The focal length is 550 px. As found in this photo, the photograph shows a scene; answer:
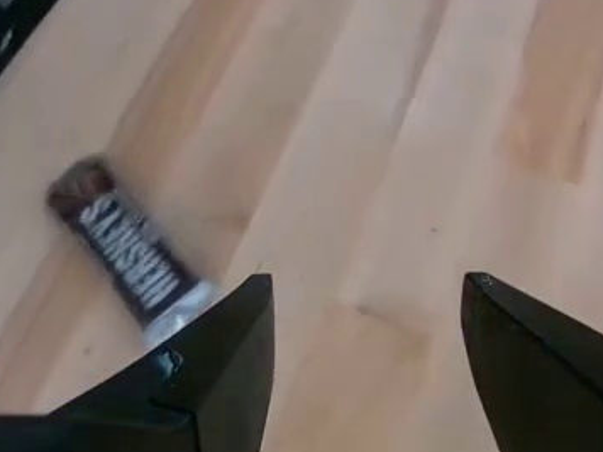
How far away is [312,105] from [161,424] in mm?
223

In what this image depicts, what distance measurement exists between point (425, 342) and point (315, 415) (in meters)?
0.052

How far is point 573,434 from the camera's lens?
0.070m

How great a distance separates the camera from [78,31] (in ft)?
0.907

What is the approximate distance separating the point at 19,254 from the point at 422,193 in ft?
0.569

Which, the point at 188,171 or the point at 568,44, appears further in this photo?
the point at 568,44

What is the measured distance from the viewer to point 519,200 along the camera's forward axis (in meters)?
0.245

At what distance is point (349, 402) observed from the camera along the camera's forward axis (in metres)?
0.215

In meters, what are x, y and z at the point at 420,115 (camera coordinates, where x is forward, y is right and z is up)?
(0.260, 0.057, 0.053)

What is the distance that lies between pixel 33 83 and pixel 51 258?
8.9 centimetres

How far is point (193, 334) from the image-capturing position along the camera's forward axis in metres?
0.079

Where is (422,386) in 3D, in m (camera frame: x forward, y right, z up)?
(0.216, 0.048, -0.063)

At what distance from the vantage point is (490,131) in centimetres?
25.7

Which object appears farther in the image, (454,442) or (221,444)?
(454,442)

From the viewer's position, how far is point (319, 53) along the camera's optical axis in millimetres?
273

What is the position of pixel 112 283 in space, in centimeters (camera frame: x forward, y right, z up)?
(22.9, -7.6, -2.3)

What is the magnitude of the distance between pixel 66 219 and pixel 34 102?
0.230 ft

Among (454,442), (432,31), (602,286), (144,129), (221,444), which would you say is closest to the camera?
(221,444)

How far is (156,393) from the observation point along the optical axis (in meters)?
0.063

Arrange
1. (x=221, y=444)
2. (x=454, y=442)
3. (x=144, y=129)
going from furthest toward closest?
1. (x=144, y=129)
2. (x=454, y=442)
3. (x=221, y=444)

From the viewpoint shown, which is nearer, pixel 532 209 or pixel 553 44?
pixel 532 209

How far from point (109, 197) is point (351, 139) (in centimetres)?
10.9

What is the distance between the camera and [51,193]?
23.4 cm
